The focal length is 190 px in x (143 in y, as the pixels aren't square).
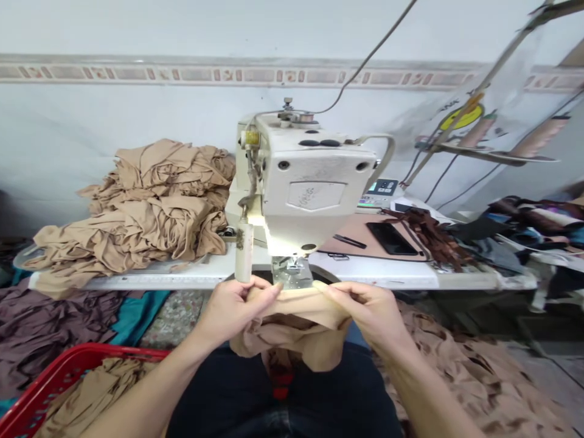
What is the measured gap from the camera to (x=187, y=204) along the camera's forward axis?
504mm

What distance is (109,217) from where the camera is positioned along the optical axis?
429mm

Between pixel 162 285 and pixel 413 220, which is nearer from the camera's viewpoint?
pixel 162 285

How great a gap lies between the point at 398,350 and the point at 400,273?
29.8cm

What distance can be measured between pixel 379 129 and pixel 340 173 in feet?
2.40

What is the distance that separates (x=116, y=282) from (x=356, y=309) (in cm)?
51.2

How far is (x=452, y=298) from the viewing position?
1269 millimetres

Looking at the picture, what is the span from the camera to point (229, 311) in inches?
9.50

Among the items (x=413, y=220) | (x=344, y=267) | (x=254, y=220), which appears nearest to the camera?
(x=254, y=220)

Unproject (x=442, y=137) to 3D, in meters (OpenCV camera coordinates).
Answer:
(0.486, -0.359, 0.719)

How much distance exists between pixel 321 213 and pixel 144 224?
0.42m

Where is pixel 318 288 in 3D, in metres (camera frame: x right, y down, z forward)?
(0.038, 0.139, 0.300)

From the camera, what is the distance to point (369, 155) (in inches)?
6.06

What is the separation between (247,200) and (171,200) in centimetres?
41.4

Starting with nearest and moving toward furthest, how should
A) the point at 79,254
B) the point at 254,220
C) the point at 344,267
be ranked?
the point at 254,220, the point at 79,254, the point at 344,267

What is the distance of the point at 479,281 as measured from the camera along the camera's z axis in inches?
21.27

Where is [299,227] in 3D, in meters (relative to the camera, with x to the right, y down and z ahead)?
(0.007, 0.012, 0.206)

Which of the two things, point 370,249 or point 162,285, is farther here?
point 370,249

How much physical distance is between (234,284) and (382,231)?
914 mm

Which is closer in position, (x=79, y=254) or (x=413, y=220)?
(x=79, y=254)

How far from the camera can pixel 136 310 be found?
0.93 m

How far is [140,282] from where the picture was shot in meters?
0.40

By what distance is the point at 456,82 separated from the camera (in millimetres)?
694
